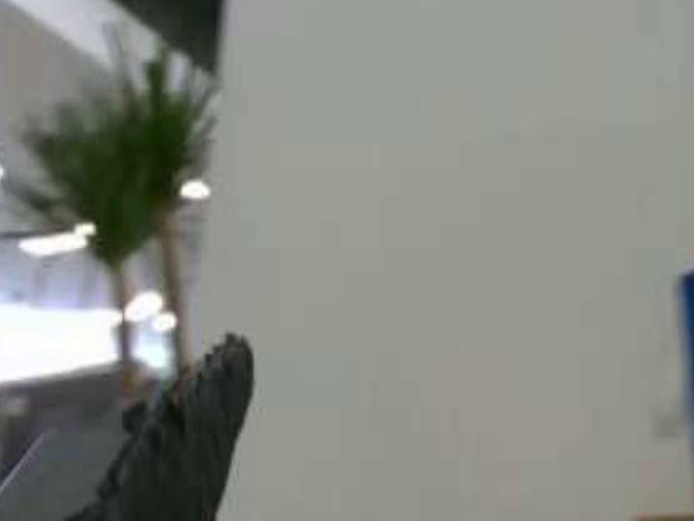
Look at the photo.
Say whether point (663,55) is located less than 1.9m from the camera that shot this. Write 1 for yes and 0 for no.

1

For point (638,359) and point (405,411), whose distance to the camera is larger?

Point (405,411)

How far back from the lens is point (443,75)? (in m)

Roughly 1.81m

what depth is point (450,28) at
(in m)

Roughly 1.83m

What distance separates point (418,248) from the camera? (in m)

Roughly 1.71m

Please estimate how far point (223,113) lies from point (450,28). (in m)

Roughly 0.68m

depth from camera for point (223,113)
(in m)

Roughly 2.24m

